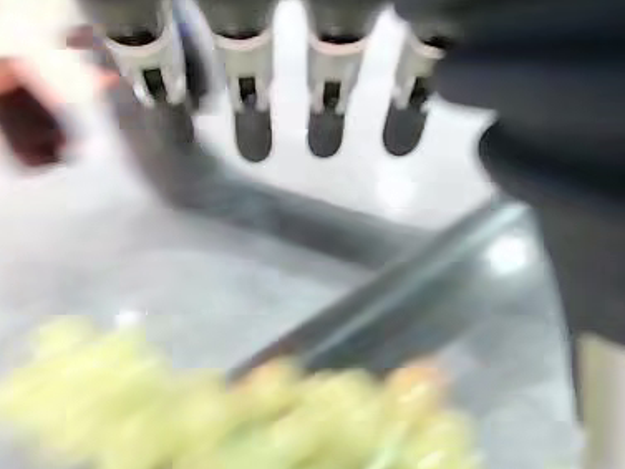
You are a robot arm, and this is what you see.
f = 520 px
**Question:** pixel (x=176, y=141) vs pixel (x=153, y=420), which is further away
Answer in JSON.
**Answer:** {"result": "pixel (x=153, y=420)"}

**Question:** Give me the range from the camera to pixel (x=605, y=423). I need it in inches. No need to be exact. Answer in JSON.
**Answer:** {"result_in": 3}

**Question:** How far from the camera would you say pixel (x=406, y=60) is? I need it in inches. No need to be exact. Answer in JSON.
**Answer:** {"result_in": 5}

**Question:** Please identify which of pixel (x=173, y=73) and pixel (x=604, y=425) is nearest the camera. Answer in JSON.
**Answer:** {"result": "pixel (x=604, y=425)"}

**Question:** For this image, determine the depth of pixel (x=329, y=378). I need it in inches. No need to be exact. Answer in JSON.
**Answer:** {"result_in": 9}

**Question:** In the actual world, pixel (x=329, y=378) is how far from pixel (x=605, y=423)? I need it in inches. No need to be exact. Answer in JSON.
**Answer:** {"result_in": 7}

